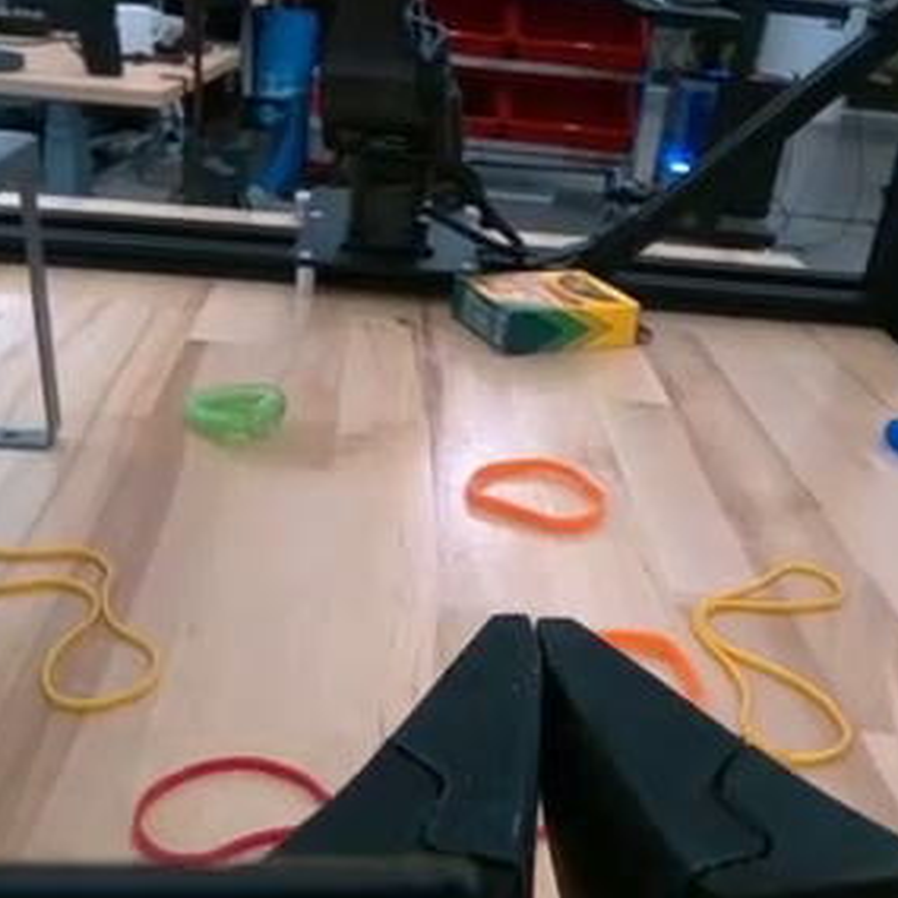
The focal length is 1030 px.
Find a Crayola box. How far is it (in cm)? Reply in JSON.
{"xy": [539, 311], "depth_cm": 61.8}
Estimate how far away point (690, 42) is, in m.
3.67
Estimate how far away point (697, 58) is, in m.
3.69
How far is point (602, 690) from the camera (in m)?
0.09
